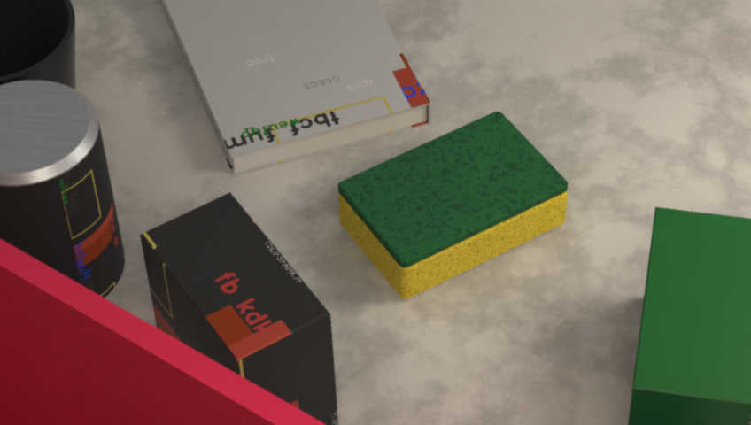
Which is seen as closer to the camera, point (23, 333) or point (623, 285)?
point (23, 333)

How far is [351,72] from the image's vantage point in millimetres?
1068

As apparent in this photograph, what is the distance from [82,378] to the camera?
0.721m

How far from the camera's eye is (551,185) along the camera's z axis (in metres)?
0.980

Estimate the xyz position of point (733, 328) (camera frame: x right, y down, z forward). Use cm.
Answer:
(16.7, 5.4, 86.2)

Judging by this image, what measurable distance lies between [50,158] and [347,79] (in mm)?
227

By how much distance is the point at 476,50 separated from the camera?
3.615 ft

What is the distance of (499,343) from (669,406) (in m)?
0.128

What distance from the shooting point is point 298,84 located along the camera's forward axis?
1.062 m

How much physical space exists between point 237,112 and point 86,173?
0.158 meters

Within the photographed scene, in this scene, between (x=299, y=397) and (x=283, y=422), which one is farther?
(x=299, y=397)

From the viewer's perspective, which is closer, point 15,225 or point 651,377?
point 651,377

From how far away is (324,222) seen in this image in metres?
1.010

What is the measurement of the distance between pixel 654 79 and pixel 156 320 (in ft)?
1.124

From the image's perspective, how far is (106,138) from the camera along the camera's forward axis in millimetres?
1060

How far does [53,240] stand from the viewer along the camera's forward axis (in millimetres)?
921

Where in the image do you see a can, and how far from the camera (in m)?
(58, 183), 0.896 m

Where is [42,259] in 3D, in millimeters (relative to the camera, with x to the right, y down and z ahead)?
(-168, 24, 929)
